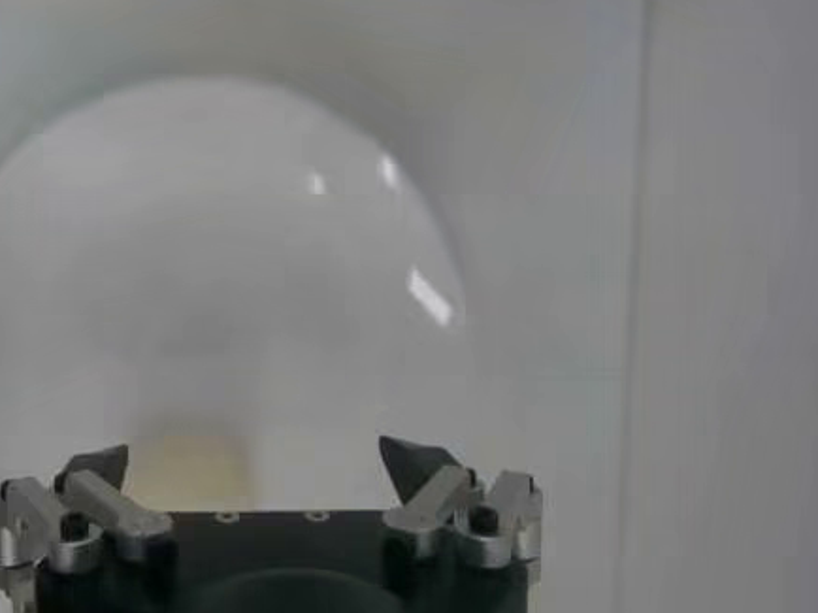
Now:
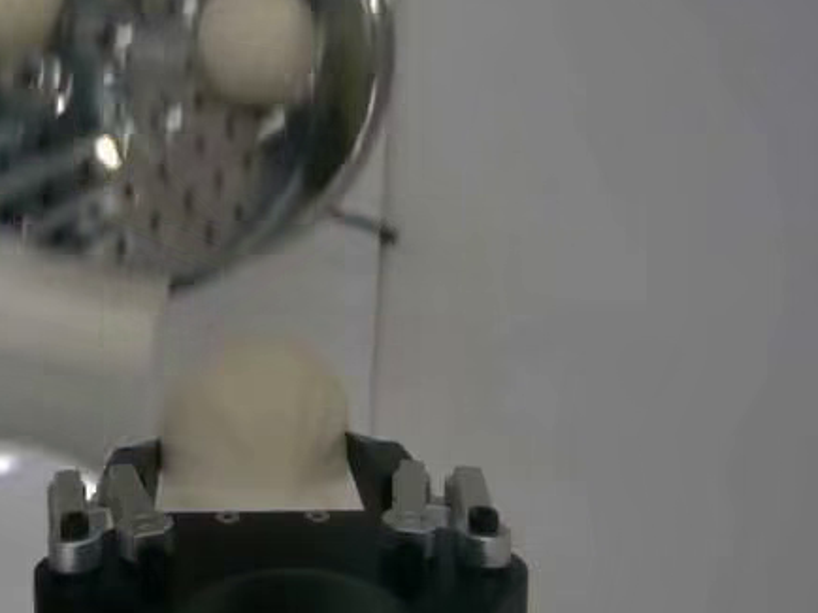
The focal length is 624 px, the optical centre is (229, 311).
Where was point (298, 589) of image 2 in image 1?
on the gripper
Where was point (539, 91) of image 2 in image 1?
out of view
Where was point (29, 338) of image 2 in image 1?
out of view
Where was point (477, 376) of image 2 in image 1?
out of view
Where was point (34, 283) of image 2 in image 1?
out of view
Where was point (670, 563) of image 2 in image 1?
out of view
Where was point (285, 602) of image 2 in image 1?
on the gripper
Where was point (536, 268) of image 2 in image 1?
out of view
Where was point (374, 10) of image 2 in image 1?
out of view
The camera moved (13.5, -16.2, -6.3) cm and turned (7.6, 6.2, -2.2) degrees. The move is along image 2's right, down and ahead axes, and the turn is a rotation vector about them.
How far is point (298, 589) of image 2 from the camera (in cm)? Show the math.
In image 1: it moves with the camera, so can't triangulate
Estimated depth ≈ 13.4 cm
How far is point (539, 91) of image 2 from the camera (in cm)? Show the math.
In image 1: out of view, so can't triangulate
Estimated depth ≈ 47.7 cm
